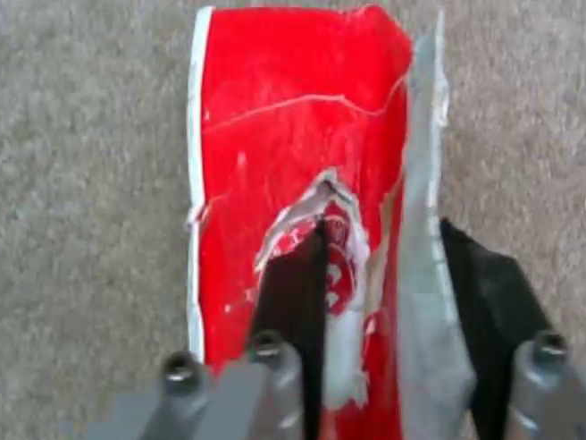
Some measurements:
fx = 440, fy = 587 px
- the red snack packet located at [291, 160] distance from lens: 137 millimetres
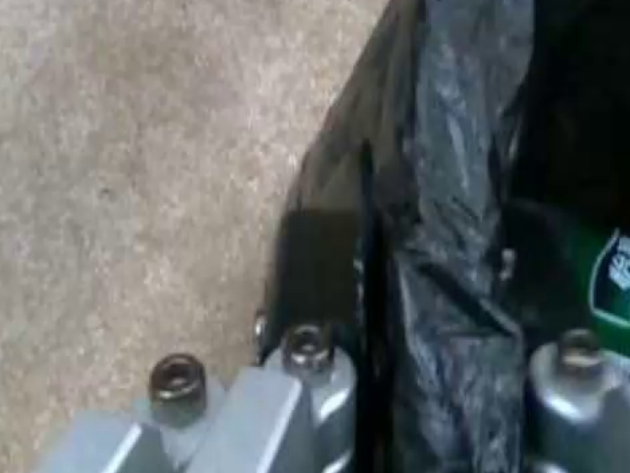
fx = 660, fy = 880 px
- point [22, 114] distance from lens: 323 millimetres
